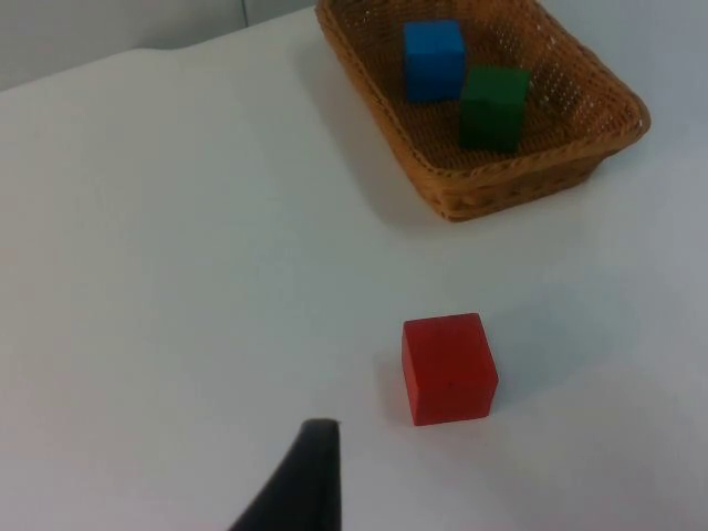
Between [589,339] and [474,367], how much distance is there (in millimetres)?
115

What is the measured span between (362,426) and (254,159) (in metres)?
0.278

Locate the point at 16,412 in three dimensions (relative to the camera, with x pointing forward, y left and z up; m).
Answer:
(0.448, 0.224, -0.088)

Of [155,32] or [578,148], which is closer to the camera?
[578,148]

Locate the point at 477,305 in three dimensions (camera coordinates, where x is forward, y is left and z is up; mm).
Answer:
(495, -87, -20)

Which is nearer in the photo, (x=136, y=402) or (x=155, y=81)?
(x=136, y=402)

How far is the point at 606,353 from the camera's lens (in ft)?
1.533

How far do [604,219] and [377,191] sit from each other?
185 millimetres

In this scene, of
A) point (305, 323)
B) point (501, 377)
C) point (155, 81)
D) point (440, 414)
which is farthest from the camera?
point (155, 81)

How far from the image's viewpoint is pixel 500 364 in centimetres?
46.3

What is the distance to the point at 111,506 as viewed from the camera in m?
0.407

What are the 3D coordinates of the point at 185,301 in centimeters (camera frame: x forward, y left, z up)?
(50.4, 12.8, -1.7)

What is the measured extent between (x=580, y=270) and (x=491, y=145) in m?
0.136

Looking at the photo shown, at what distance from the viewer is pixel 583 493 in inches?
15.98

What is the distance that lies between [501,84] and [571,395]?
262 mm

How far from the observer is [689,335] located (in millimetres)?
475

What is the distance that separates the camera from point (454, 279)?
1.678 feet

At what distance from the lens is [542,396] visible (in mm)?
447

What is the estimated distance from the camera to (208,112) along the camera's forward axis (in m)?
0.648

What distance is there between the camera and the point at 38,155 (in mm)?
612

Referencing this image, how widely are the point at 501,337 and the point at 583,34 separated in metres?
0.405

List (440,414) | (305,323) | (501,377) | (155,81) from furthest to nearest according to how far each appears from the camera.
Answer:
1. (155,81)
2. (305,323)
3. (501,377)
4. (440,414)

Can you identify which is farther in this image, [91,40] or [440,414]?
[91,40]
